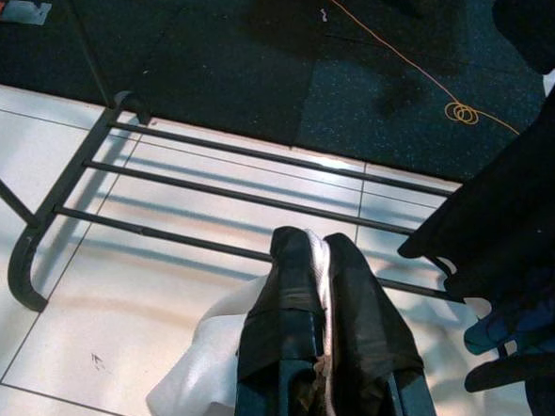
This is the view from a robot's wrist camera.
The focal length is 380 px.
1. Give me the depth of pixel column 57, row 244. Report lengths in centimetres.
74.2 cm
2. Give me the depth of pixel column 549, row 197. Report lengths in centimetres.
37.1 cm
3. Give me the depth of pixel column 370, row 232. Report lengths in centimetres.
81.3 cm
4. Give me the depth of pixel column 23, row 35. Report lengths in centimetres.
105.4 cm
